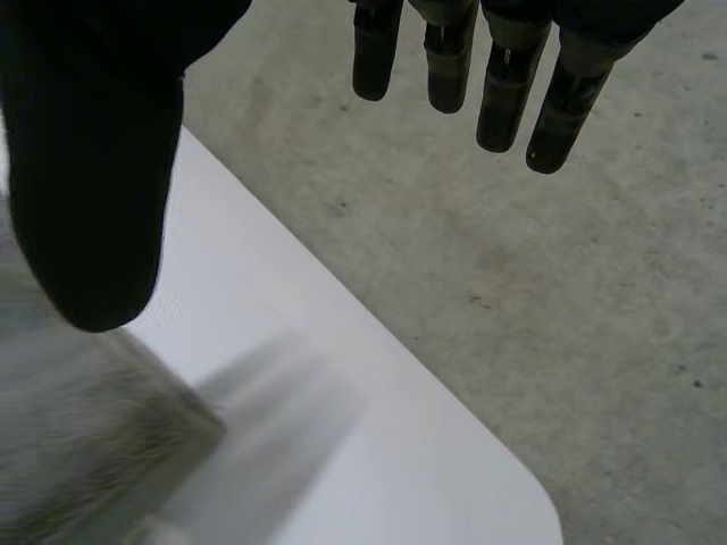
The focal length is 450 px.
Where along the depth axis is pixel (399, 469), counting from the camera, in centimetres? 42.4 cm
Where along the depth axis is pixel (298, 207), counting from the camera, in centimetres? 59.8 cm
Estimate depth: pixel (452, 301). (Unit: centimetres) 55.2 cm
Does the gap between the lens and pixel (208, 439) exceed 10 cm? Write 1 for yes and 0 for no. 1
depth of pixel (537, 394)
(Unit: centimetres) 53.6 cm
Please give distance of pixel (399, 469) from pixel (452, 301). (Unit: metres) 0.212 m
